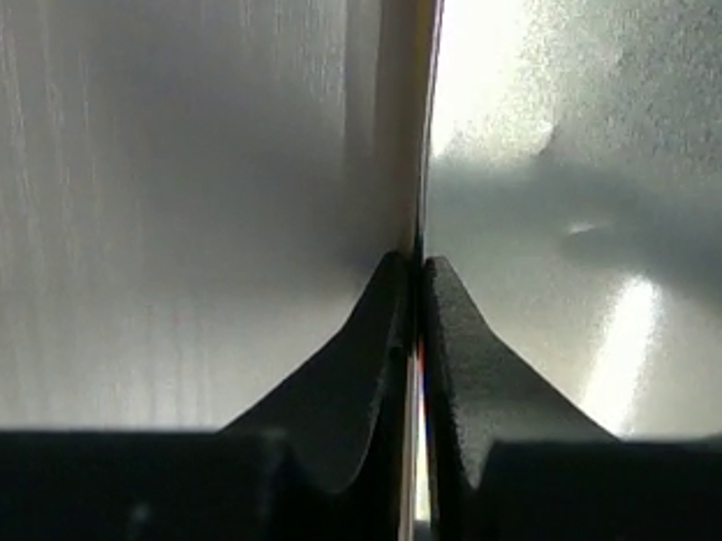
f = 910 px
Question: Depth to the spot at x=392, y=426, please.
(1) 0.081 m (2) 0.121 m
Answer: (1) 0.081 m

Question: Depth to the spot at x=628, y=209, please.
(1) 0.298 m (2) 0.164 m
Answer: (2) 0.164 m

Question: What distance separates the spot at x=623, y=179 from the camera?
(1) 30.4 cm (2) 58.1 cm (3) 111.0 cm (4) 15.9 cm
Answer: (4) 15.9 cm

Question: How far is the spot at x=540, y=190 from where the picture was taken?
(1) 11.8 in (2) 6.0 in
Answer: (2) 6.0 in

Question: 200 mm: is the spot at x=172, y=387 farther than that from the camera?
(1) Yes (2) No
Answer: (2) No

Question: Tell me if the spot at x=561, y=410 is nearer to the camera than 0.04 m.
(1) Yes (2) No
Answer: (2) No

